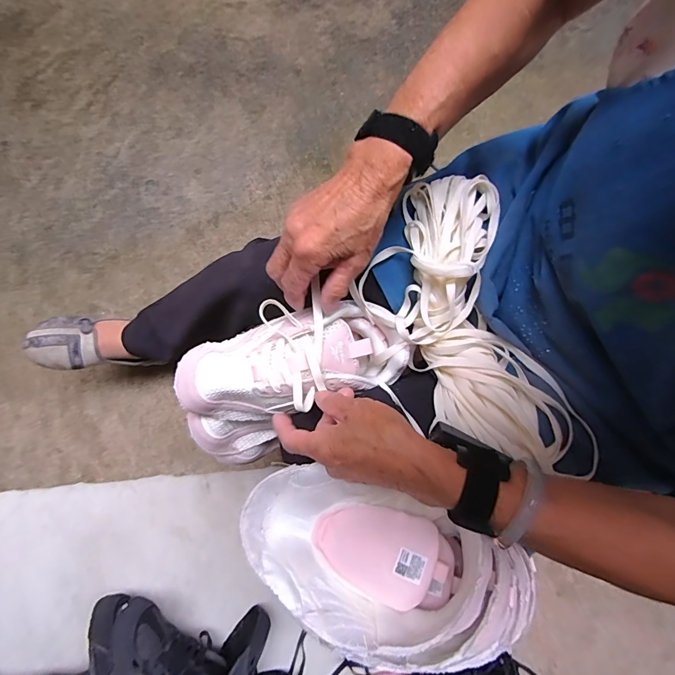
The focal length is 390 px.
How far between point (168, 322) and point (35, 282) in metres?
0.431

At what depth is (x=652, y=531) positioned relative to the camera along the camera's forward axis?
0.234 metres

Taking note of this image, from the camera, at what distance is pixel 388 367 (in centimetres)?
40.2

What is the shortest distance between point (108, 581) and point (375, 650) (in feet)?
1.955

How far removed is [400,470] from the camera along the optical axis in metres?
0.283

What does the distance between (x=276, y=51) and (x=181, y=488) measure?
0.943m

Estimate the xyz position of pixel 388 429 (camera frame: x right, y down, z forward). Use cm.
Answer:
(3.8, 6.8, 29.4)

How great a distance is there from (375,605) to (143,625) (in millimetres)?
419

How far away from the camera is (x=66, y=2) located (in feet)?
2.952

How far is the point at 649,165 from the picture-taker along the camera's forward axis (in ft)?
0.741

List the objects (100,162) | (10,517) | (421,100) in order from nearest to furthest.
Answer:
(421,100)
(10,517)
(100,162)

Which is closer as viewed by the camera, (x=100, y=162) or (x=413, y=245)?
(x=413, y=245)

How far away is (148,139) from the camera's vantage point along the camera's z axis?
2.741 feet

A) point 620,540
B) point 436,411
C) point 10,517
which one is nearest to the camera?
point 620,540

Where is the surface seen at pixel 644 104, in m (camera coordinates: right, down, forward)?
(0.182, -0.138, 0.234)

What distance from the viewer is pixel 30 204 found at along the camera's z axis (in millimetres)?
811

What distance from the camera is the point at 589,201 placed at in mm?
273

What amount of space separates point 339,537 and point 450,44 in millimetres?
415

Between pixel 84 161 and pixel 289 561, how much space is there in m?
0.889

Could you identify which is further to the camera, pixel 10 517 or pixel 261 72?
pixel 261 72

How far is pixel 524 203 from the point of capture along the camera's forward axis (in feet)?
1.219

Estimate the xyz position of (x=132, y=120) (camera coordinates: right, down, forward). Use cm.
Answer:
(-43.9, -46.3, 84.3)

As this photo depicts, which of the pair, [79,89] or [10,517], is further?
[79,89]
